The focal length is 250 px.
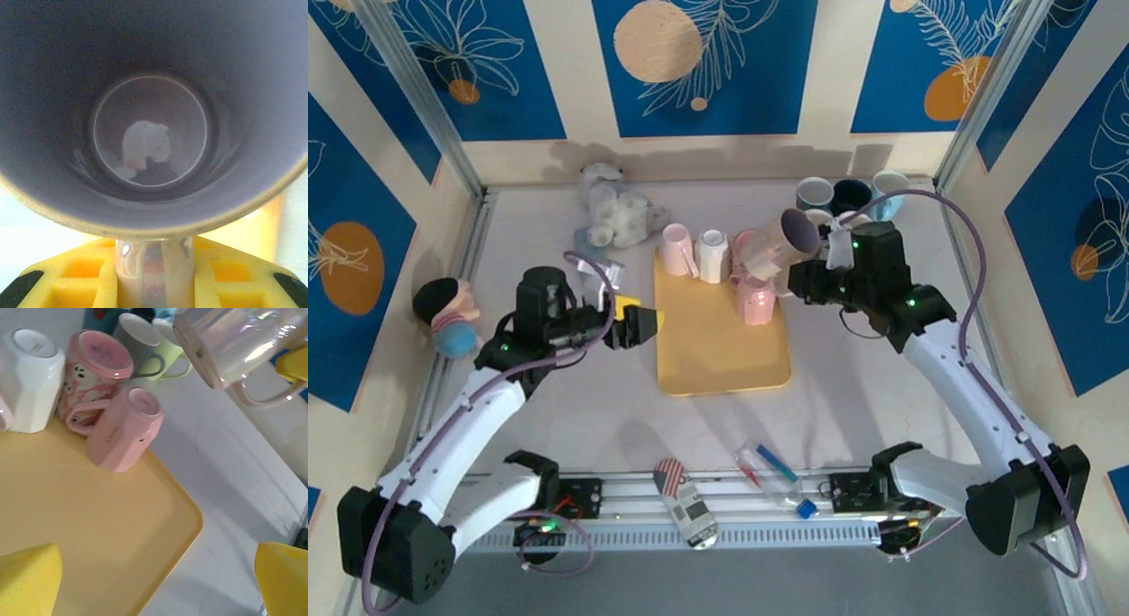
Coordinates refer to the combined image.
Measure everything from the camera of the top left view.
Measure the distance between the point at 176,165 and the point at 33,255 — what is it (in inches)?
17.21

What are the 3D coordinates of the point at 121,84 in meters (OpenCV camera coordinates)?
(-0.018, -0.038, 0.137)

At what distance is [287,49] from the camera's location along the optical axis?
6.8 centimetres

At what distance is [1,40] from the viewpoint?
7.0 centimetres

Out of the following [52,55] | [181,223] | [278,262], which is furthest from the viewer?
[278,262]

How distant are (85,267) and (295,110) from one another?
67 millimetres

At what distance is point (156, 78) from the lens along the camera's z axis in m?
0.14

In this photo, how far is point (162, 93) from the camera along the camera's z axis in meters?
0.14

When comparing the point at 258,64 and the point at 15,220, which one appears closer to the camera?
the point at 258,64

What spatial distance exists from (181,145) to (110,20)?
0.07 meters

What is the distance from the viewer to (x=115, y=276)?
0.202ft

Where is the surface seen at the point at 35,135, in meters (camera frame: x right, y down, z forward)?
(-0.038, -0.006, 0.081)

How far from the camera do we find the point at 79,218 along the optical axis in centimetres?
4.6

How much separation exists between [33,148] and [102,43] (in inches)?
2.27

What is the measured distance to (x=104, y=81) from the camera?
12.9 centimetres

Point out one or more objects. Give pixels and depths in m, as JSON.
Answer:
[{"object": "mug", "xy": [148, 128], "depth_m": 0.140}]

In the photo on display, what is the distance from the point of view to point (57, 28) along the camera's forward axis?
0.09m

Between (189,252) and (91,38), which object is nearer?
(189,252)
